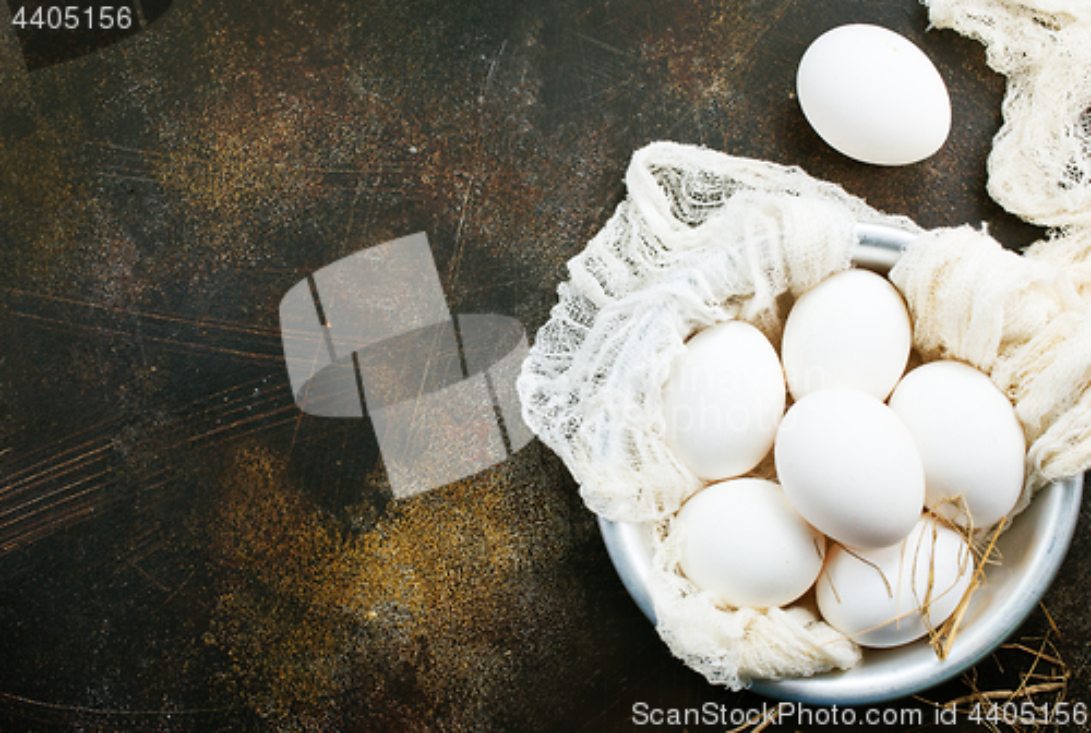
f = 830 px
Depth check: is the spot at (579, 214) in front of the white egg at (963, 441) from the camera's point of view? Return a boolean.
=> False
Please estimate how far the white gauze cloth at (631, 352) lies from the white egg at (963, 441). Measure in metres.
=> Roughly 0.116 metres.
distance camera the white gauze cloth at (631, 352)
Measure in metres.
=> Roughly 0.303 metres from the viewpoint.
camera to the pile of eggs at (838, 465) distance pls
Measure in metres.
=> About 0.268 metres from the camera.
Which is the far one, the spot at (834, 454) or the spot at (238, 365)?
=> The spot at (238, 365), it's more distant.
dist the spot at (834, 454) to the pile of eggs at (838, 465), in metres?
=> Close to 0.004 metres.
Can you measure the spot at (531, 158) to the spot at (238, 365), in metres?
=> About 0.162 metres, straight-line.
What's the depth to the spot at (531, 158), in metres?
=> It's roughly 0.374 metres from the lens.
